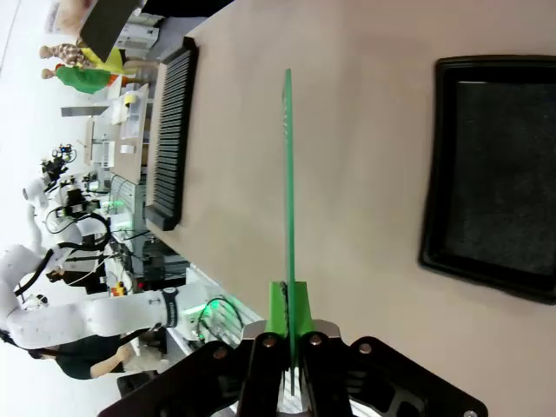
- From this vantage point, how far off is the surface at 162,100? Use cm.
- 81.1 cm
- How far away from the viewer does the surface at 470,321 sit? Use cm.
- 24.4 cm
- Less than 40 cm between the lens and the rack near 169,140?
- no
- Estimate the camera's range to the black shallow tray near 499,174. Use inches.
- 8.5 in
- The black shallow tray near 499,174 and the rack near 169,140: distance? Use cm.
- 73.4 cm
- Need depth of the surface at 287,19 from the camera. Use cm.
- 42.9 cm
